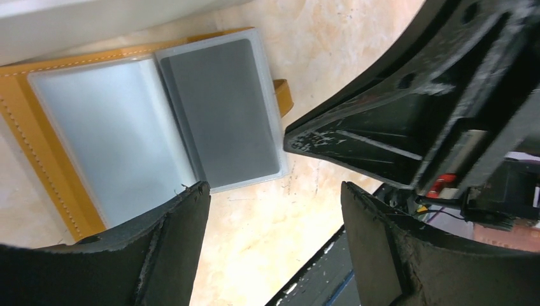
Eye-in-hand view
Give me the range from the camera to the surface at [257, 27].
(A) 10.0 centimetres
(B) 21.4 centimetres
(C) 45.8 centimetres
(D) 4.7 centimetres
=> B
From the camera, how far is the surface at [258, 68]?
(A) 16.2 centimetres
(B) 8.2 centimetres
(C) 32.2 centimetres
=> A
Range to the surface at [282, 248]?
(A) 25.9 centimetres
(B) 42.8 centimetres
=> A
Does the surface at [358, 17] or the surface at [407, 87] sit farther from the camera?
(A) the surface at [358, 17]
(B) the surface at [407, 87]
=> A
Looking at this photo, what's the depth of the surface at [128, 138]?
(A) 4.4 centimetres
(B) 16.1 centimetres
(C) 8.4 centimetres
(D) 2.3 centimetres
=> B
Can you tell how far the surface at [403, 233] is from the camera?
(A) 14.2 centimetres
(B) 8.0 centimetres
=> B
How far from the surface at [128, 138] is the surface at [358, 17]?
(A) 17.4 centimetres
(B) 26.7 centimetres
=> B
